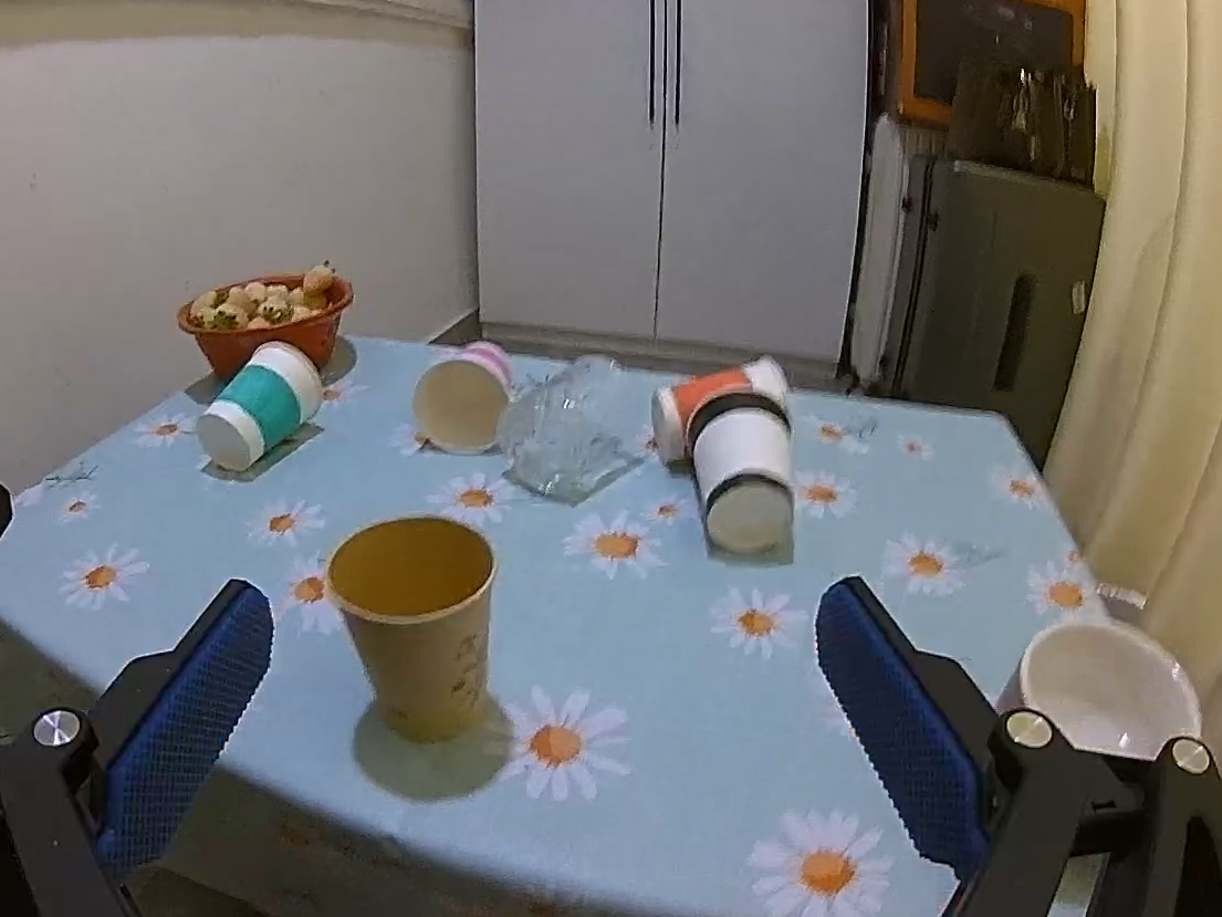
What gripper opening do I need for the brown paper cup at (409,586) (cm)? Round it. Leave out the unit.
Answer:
5
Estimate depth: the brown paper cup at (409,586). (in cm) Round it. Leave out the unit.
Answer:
30
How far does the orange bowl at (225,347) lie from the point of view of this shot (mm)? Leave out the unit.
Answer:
586
